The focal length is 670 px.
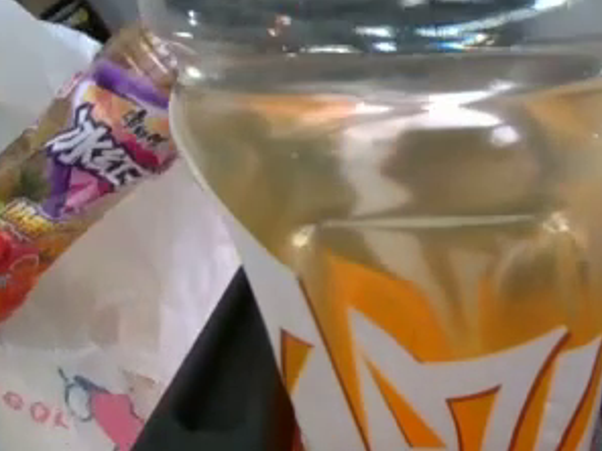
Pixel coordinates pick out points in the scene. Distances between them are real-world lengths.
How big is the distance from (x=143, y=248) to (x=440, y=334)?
14.51 inches

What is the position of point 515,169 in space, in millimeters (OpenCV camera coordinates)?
(22, -6, 68)

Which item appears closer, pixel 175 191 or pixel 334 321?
pixel 334 321

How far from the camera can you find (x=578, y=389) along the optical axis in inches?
3.09

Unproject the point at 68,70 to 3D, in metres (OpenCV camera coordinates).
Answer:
(-0.121, -0.081, 0.373)

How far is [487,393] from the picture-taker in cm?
7.6

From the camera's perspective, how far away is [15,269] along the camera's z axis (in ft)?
1.111

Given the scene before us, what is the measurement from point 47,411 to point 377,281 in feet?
1.066

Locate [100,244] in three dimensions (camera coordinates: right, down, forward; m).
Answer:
(-0.119, 0.013, 0.421)

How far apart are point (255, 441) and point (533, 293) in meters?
0.037

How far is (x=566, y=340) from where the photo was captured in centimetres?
7.5

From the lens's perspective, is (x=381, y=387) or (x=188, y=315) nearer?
(x=381, y=387)

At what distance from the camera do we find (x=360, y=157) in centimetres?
6.9

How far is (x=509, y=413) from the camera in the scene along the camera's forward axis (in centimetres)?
7.7

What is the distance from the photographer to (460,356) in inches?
2.93

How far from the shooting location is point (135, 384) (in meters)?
0.418

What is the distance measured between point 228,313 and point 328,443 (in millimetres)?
25

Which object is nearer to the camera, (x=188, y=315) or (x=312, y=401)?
(x=312, y=401)

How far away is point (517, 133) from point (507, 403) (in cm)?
3.2

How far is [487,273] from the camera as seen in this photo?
7.1 centimetres

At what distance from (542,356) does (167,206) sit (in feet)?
1.194
